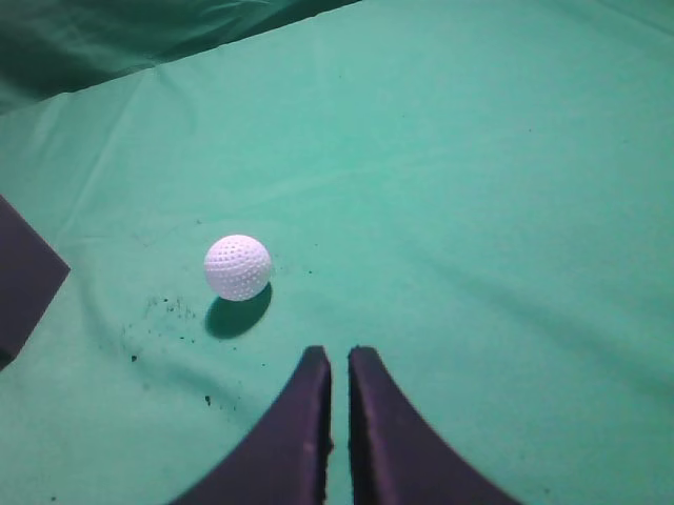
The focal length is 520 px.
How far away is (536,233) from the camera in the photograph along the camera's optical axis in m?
0.285

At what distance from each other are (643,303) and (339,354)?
144 millimetres

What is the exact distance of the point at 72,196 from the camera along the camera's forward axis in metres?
0.487

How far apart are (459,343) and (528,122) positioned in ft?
0.602

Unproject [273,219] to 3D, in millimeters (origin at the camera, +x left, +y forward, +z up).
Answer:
(47, 366, 10)

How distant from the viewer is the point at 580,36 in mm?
418

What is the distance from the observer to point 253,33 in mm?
698

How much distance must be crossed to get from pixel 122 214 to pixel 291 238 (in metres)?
0.175

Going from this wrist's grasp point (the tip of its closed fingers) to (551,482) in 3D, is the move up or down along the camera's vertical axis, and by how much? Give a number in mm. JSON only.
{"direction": "down", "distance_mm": 68}

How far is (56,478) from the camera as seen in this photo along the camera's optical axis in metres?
0.265

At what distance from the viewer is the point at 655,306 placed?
9.17 inches

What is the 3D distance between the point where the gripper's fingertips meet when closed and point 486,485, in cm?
5.8

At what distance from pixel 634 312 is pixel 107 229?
1.224ft

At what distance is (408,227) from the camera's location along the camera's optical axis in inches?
12.54

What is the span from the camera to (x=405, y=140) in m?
0.387

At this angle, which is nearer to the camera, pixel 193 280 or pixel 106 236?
pixel 193 280

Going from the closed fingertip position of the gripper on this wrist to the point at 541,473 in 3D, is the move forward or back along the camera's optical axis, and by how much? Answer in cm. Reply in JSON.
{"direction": "forward", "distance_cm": 7.7}

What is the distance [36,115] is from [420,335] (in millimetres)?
661

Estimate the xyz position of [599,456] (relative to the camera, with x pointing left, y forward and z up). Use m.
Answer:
(-0.098, 0.196, -0.084)

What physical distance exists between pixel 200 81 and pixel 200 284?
0.344 meters

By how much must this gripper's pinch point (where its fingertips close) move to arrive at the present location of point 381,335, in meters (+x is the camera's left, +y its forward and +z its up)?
(-0.023, 0.146, -0.027)

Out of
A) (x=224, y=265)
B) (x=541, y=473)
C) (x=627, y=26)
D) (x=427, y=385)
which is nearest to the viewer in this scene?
(x=541, y=473)

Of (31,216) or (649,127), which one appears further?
(31,216)

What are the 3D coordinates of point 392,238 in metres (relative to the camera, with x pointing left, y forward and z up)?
(-0.032, 0.316, -0.003)

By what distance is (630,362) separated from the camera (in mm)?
218

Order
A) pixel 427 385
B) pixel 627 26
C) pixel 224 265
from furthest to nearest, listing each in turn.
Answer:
pixel 627 26, pixel 224 265, pixel 427 385

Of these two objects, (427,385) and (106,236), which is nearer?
(427,385)
